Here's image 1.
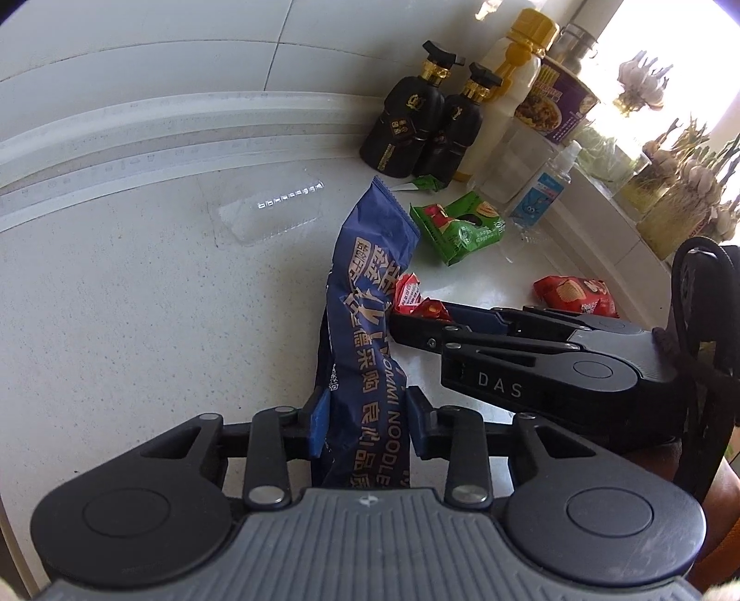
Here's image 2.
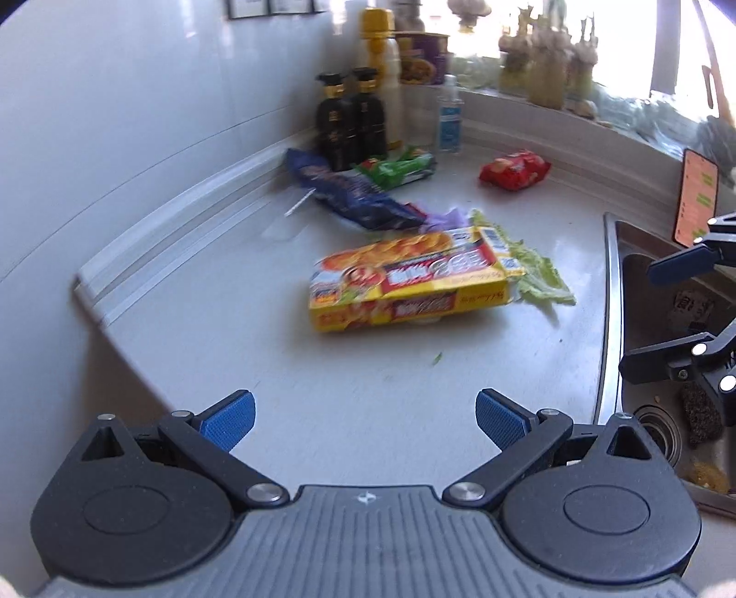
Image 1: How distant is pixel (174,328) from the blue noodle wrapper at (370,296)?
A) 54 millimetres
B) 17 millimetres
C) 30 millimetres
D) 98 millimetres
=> D
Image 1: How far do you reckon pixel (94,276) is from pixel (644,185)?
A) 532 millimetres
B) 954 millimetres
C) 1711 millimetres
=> A
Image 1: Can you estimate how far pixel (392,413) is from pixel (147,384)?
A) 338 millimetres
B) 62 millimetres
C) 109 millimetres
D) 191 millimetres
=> C
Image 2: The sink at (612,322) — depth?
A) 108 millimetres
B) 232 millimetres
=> B
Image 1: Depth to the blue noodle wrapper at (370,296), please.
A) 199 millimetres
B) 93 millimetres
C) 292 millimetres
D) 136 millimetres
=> D
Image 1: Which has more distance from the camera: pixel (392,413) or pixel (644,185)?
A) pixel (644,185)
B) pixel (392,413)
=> A
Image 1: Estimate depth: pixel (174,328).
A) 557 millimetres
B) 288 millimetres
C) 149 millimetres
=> C
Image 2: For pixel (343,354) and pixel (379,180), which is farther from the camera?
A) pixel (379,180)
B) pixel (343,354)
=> A
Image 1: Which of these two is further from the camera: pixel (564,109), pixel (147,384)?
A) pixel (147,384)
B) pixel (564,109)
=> B
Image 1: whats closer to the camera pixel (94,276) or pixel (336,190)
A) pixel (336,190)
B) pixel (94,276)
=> B
